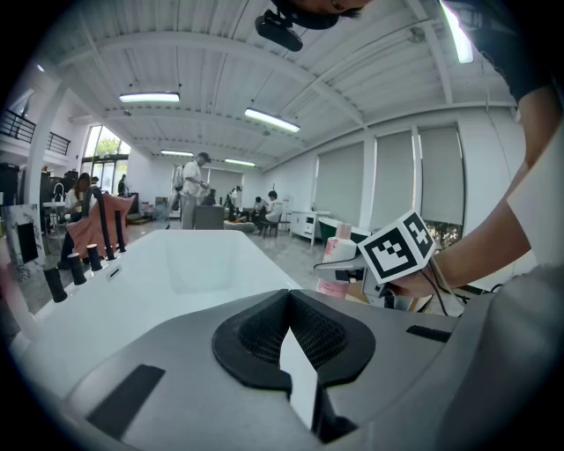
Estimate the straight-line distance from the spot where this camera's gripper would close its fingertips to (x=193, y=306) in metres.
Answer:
1.050

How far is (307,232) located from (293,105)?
2.833 m

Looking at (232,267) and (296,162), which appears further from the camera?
(296,162)

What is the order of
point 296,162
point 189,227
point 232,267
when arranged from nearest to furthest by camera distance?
point 232,267 < point 189,227 < point 296,162

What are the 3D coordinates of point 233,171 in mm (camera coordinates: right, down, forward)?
(-2113, -2183, 4950)

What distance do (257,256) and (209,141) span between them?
192.21 inches

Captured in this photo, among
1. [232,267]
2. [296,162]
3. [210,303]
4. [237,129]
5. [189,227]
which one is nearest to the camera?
[210,303]

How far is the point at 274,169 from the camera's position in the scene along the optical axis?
555.2 centimetres

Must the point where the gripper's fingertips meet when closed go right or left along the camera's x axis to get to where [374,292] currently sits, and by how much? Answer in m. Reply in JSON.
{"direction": "right", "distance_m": 0.118}

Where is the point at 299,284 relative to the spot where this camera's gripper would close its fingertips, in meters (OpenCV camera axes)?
(0.146, 0.620, 1.344)

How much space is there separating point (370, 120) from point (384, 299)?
3222 mm

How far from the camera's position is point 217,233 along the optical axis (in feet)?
3.536

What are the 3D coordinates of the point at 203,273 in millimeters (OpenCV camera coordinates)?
(-677, 395, 961)

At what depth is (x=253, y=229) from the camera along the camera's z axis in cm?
394.4

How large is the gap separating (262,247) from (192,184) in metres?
1.762

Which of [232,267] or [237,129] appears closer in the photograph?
[232,267]

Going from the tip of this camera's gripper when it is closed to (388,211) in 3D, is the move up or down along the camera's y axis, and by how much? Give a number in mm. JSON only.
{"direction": "up", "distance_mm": 315}

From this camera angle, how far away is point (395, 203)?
2.067 metres

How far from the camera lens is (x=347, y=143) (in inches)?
107.44

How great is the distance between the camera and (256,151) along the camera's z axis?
4703 mm

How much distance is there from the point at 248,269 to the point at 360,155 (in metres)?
3.186

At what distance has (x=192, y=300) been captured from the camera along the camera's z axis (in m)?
0.793

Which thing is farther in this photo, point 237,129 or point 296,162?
point 296,162

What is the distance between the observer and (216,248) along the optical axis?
1.044m

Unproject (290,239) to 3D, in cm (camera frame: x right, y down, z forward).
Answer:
(12.5, 36.8, 355.2)

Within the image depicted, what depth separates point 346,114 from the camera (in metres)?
2.176

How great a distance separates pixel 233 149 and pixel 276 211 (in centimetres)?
321.5
